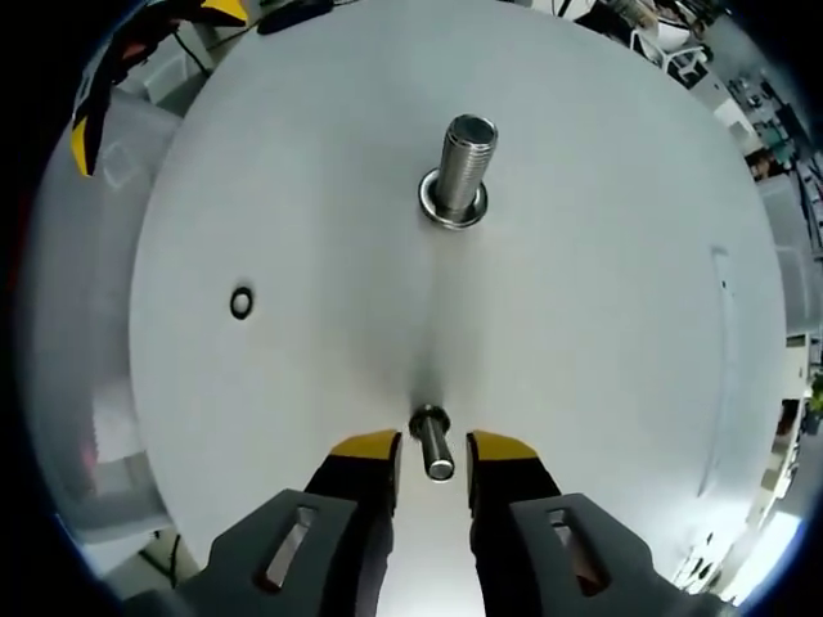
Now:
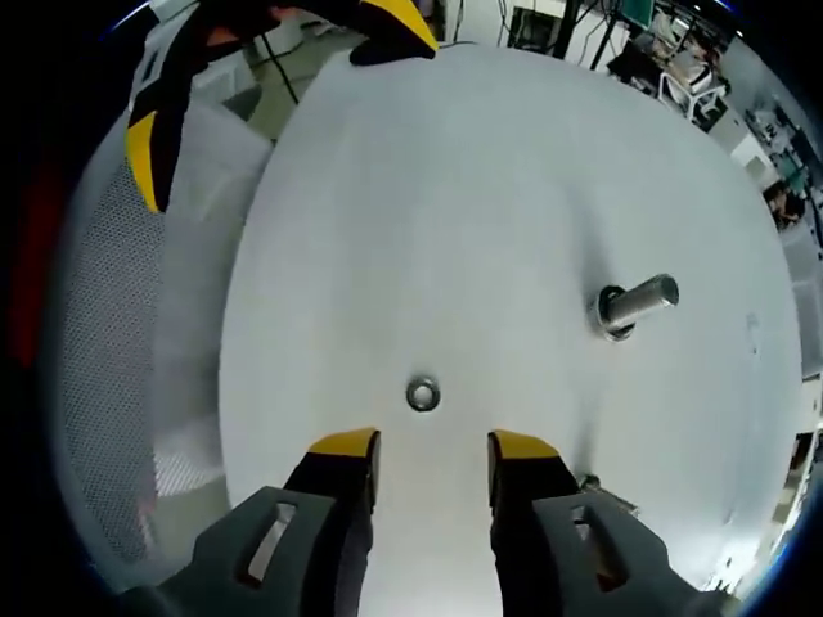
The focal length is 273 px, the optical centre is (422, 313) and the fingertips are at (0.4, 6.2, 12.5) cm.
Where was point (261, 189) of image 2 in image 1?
[168, 162]
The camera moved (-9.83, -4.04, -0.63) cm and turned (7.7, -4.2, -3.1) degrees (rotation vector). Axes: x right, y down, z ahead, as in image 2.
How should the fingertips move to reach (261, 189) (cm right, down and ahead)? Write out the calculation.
Match in image 1: (168, 162)
Lens distortion: too large to triangulate
Depth ≈ 19.9 cm
Right of the camera ≈ -14.7 cm
Down from the camera ≈ -11.4 cm
From the fingertips = (right, down, depth) - fingertips = (-14.7, -11.4, 19.9) - (0.4, 6.2, 12.5) = (-15.1, -17.6, 7.4) cm
Between the fingers? no
